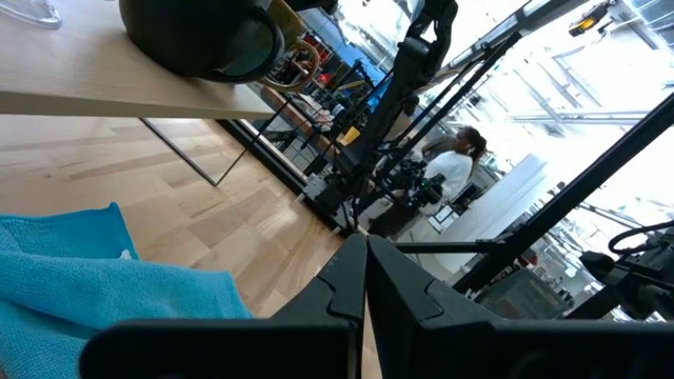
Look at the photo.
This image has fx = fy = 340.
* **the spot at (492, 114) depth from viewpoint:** 431.6 cm
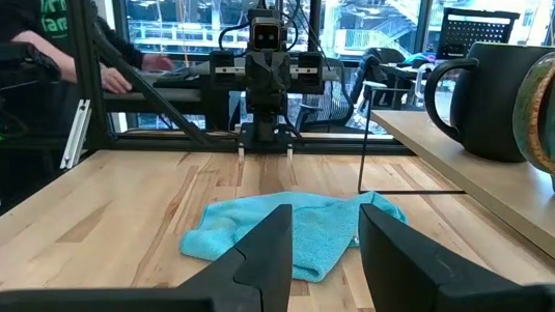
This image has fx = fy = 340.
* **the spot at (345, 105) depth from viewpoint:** 309.1 cm
